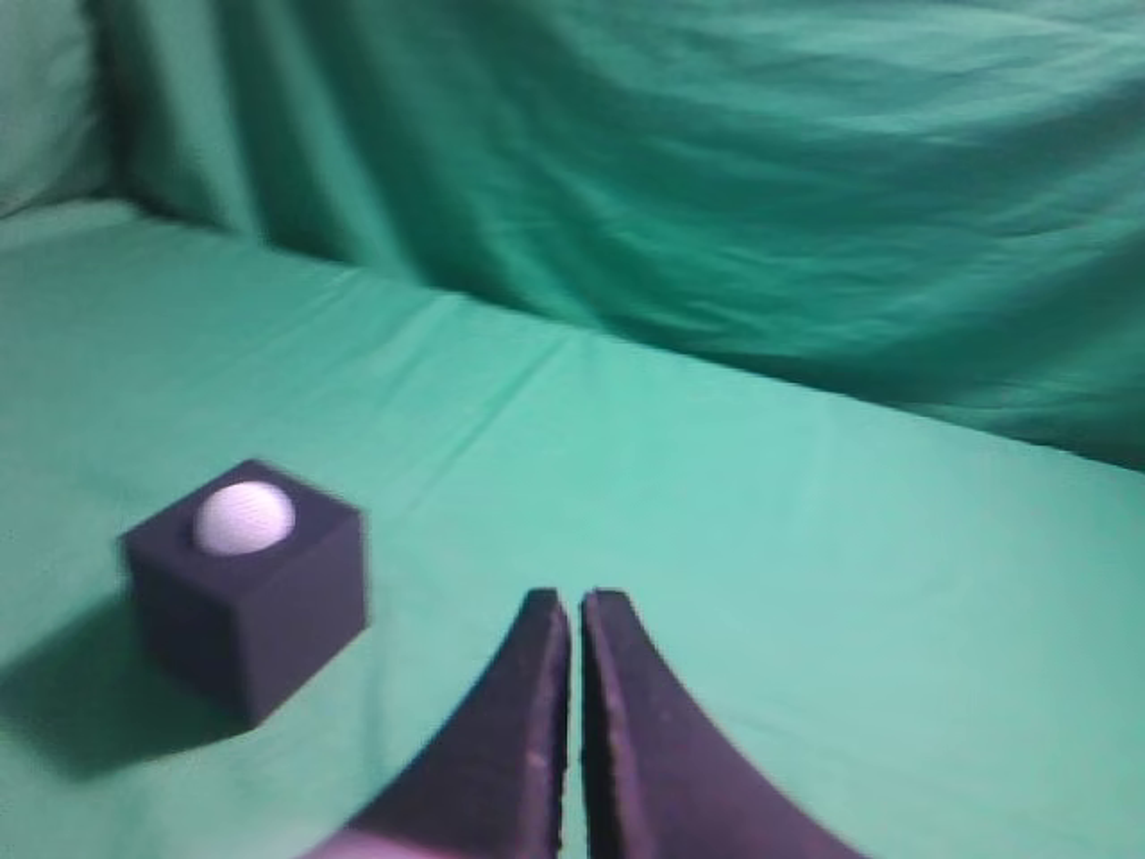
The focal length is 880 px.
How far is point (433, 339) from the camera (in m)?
0.776
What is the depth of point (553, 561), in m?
0.541
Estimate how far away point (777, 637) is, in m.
0.499
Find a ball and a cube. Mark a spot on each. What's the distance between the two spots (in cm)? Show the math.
Ball: at (244, 516), depth ≈ 41.3 cm
Cube: at (251, 600), depth ≈ 38.9 cm
Offset in the image plane ≈ 3.6 cm
Depth offset = 41.3 − 38.9 = 2.4 cm
Distance = √(offset in the image plane² + depth offset²) = √(3.6² + 2.4²) = 4.3 cm
